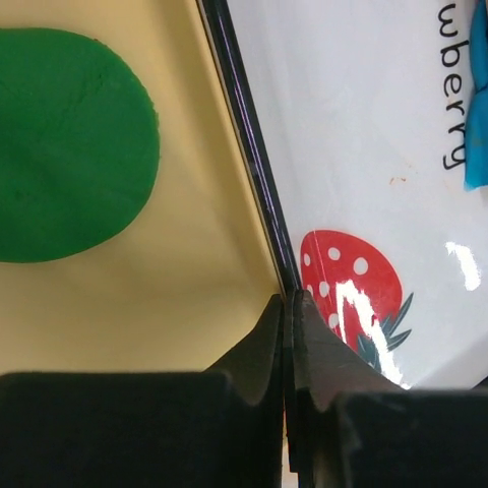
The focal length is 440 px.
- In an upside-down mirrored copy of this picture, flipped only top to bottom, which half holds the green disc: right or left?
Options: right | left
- left
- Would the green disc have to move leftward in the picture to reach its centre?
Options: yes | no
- no
